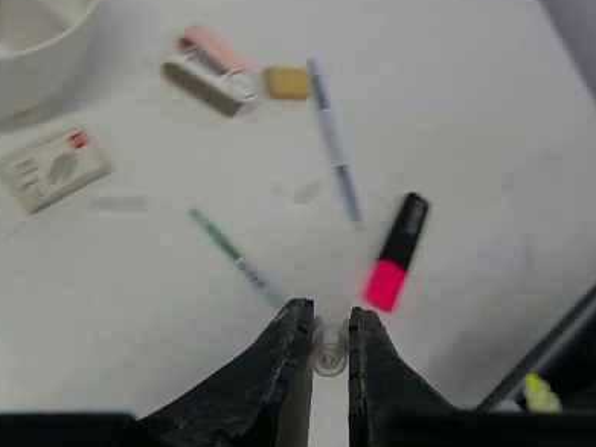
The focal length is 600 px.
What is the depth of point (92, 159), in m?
0.363
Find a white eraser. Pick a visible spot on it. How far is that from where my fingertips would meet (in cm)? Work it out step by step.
Where the fingertips would meet: pixel (330, 318), depth ≈ 14.9 cm
White eraser: pixel (52, 170), depth ≈ 35.0 cm
Ahead = object depth - fingertip depth = 35.0 - 14.9 = 20.1 cm
Right of the fingertips ≈ -17.2 cm
Down from the fingertips ≈ -6.4 cm
Total distance = √(ahead² + right² + down²) = √(20.1² + (-17.2)² + (-6.4)²) = 27.2 cm
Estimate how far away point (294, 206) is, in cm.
44.7
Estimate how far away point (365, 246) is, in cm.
47.2
